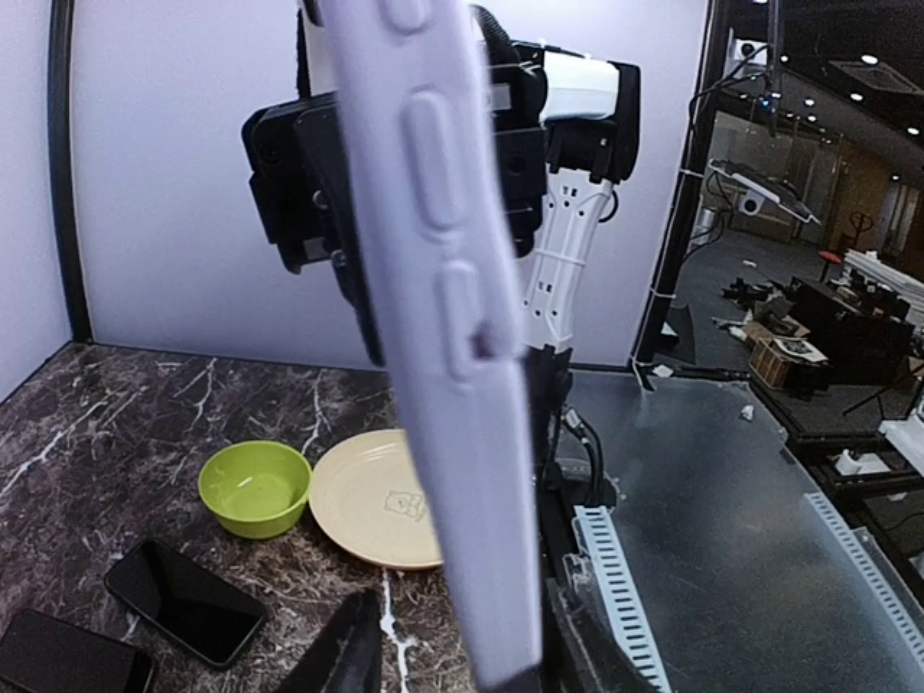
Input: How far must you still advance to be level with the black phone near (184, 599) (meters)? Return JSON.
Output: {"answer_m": 0.163}
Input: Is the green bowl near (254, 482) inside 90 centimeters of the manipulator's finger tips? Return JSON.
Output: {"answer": true}
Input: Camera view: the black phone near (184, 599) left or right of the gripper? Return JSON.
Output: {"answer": "left"}
